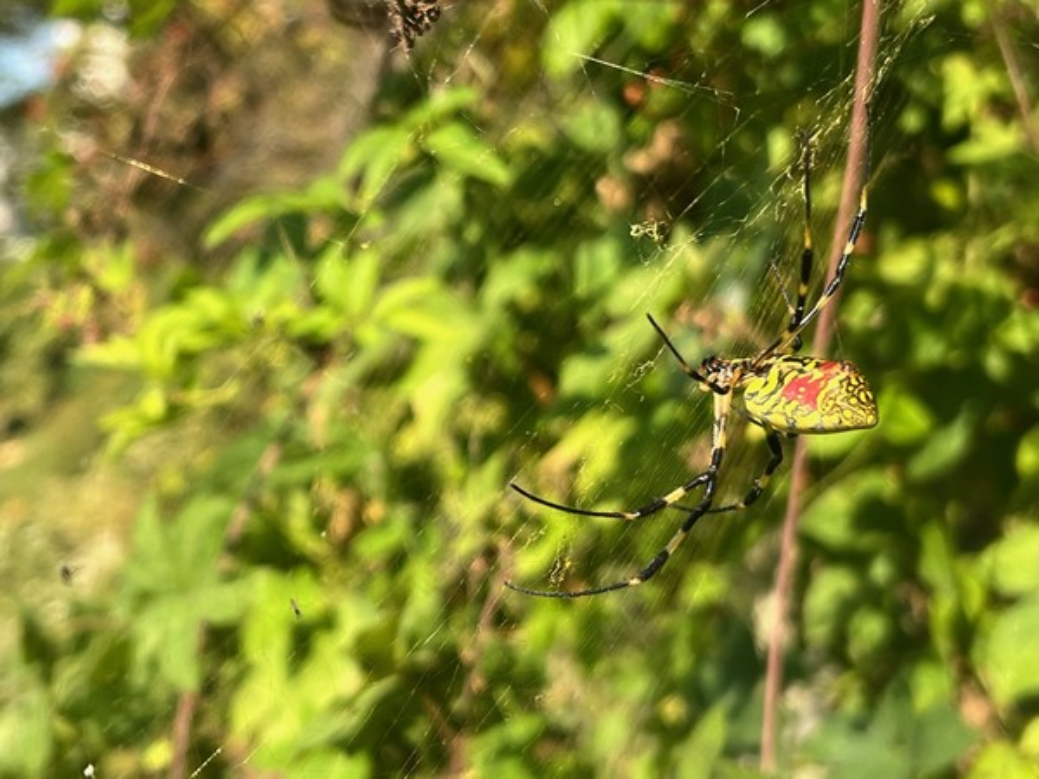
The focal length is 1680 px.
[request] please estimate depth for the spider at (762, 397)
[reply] About 0.256m
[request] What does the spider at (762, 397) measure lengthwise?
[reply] About 0.076m
